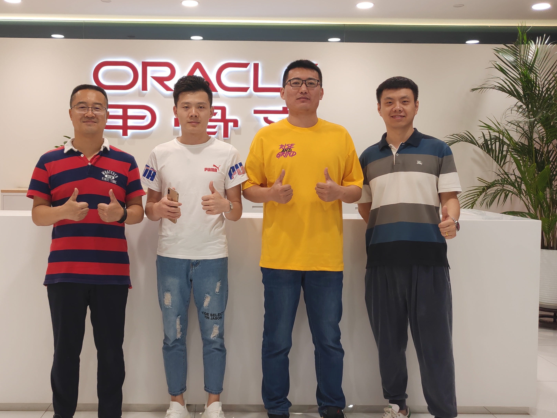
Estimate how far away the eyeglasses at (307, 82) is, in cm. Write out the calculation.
Edge pixels: (285, 83), (320, 83)
Physical span ≈ 16.5 cm
Apparent span = 320 - 285 = 35 px
Focal length ≈ 620 px
Depth = focal length · physical span / apparent span = 620 · 16.5 / 35 = 292.3 cm
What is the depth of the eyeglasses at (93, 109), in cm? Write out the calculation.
Edge pixels: (71, 108), (107, 111)
Physical span ≈ 16.5 cm
Apparent span = √((107 - 71)² + (111 - 108)²) = 36 px
Depth = focal length · physical span / apparent span = 620 · 16.5 / 36 = 284.2 cm
